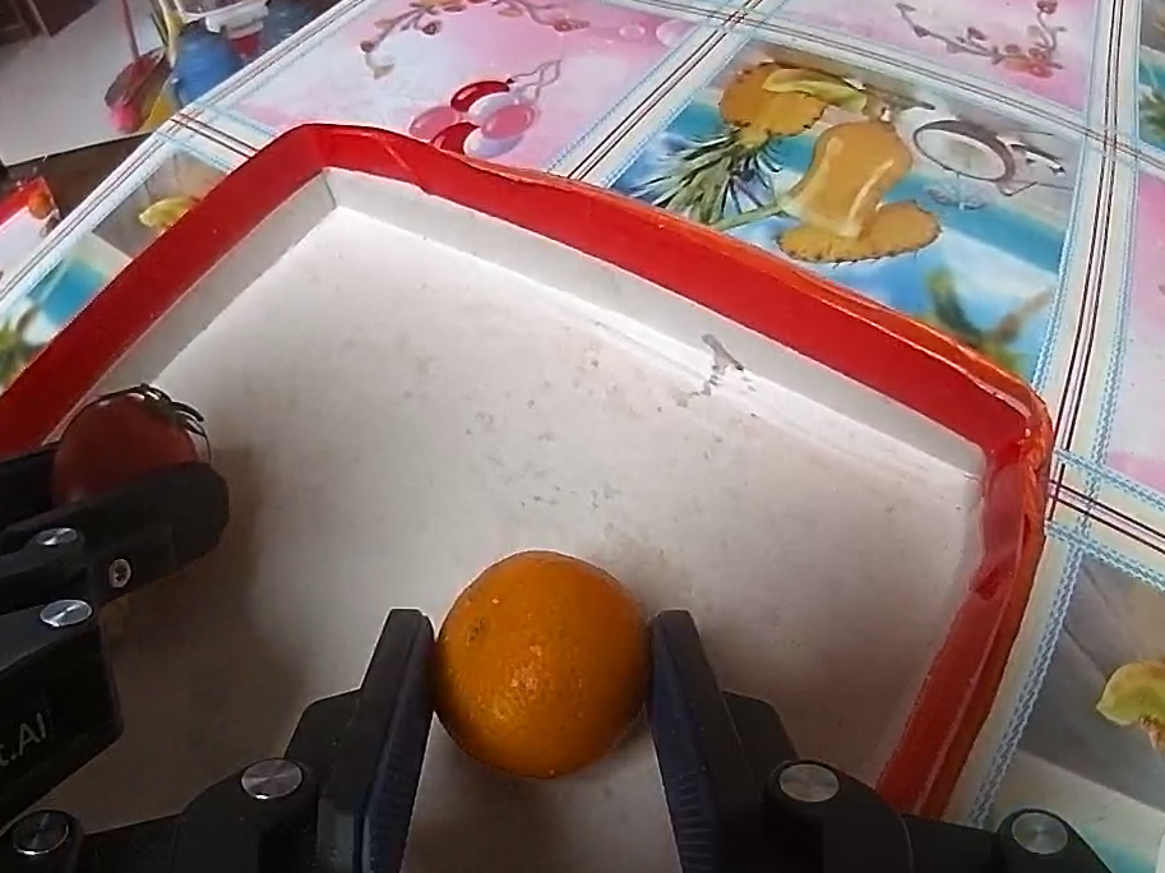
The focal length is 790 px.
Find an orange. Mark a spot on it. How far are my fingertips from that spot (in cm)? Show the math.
Where the fingertips would meet: at (537, 644), depth ≈ 12.9 cm
Orange: at (540, 680), depth ≈ 10.2 cm
Ahead = object depth - fingertip depth = 10.2 - 12.9 = -2.7 cm
Right of the fingertips ≈ 0.0 cm
Down from the fingertips ≈ -0.2 cm
Distance = √(ahead² + right² + down²) = √((-2.7)² + 0.0² + (-0.2)²) = 2.7 cm
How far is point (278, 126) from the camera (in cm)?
24.3
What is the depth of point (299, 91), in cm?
25.3
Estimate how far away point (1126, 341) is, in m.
0.152
